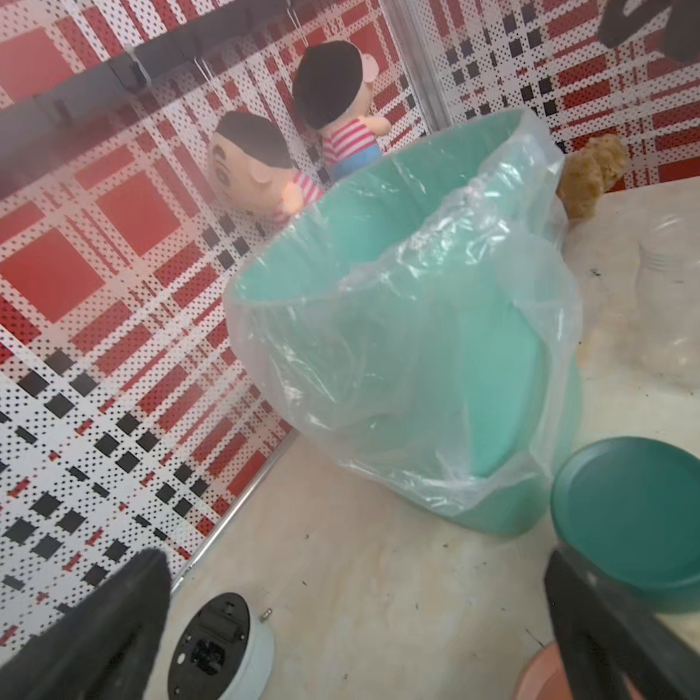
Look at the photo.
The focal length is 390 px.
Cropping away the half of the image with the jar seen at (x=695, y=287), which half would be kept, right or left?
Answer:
left
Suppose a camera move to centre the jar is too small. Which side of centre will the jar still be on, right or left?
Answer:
right
